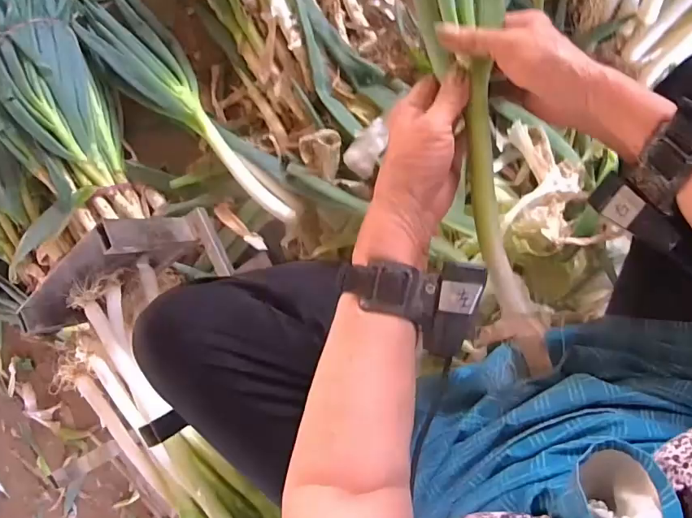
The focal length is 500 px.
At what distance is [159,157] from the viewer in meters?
0.959

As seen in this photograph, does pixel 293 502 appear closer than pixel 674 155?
No

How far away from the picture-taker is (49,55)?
2.796 ft

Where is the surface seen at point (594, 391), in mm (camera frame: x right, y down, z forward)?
(174, 98, 316)

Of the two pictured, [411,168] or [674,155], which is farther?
[411,168]

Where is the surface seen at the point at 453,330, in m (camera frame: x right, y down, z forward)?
(0.075, 0.051, 0.346)

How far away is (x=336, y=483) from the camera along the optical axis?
1.005 ft

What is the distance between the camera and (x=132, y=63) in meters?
0.918

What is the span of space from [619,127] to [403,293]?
18.5cm

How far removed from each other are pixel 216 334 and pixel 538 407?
273mm

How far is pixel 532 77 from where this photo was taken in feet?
1.033

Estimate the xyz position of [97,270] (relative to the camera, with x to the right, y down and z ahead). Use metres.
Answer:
(-0.399, 0.024, 0.733)

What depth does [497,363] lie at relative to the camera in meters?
0.470

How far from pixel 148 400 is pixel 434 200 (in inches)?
20.99

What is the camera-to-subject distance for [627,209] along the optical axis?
0.995 feet

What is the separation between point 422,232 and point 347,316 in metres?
0.080

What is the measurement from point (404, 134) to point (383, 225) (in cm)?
6.8

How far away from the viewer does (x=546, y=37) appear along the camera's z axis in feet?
1.000

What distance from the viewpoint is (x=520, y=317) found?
37.2 centimetres

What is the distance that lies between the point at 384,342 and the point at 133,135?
2.828ft
